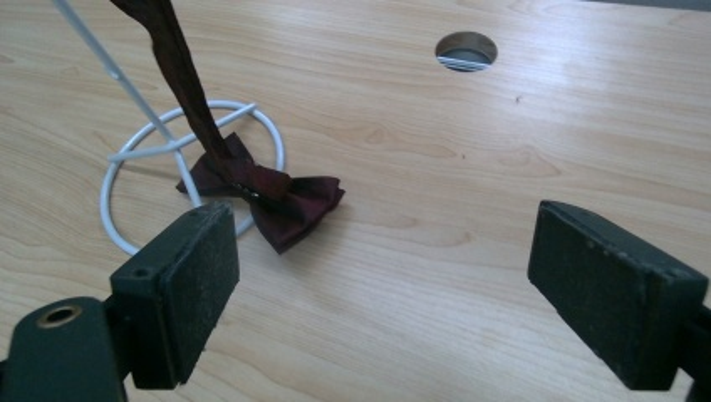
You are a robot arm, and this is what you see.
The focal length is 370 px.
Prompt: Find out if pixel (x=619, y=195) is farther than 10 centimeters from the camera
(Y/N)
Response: Y

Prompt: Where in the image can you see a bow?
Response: (x=280, y=201)

